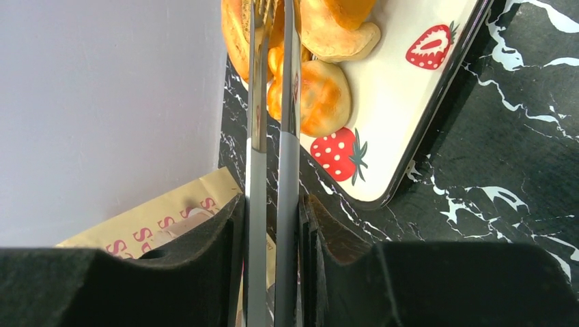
**From where this photo was taken, how far away is the spot at pixel (564, 221)?**
16.9 centimeters

**From where this photo was taken, how far away is the spot at pixel (273, 128)?**
45.2 centimeters

**From where this photo was taken, how far away is the spot at pixel (246, 32)?**
35.6 centimeters

**From where this photo was taken, how far away is the spot at pixel (125, 207)?**
74.1 centimeters

